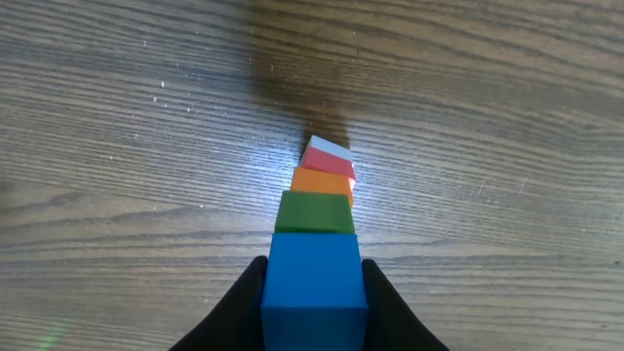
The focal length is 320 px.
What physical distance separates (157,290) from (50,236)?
0.279 ft

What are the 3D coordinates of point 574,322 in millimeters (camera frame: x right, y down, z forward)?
(207, 112, 248)

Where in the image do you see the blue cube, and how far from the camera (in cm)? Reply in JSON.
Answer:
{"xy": [314, 296], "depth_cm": 7.8}

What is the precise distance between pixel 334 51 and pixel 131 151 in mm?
142

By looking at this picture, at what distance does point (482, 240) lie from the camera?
222 mm

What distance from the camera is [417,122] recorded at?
0.192 meters

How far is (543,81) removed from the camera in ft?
0.596

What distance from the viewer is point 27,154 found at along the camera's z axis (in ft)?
0.679

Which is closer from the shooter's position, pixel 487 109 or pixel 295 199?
pixel 295 199

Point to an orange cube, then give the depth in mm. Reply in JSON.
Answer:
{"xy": [322, 182], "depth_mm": 143}

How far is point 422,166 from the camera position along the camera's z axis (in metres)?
0.203

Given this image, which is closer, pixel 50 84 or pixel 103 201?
pixel 50 84

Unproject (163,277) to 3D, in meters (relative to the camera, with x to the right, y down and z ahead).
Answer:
(-0.112, 0.075, 0.242)

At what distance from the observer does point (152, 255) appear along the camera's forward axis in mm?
234

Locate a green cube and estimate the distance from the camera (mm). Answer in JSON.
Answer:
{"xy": [314, 214], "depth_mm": 113}

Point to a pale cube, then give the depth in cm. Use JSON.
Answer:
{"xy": [329, 149], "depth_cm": 18.4}

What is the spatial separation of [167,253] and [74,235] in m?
0.067

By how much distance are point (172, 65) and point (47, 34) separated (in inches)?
2.79

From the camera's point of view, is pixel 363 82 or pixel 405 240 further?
pixel 405 240

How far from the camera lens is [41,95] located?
192mm

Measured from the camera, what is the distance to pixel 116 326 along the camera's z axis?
0.262m
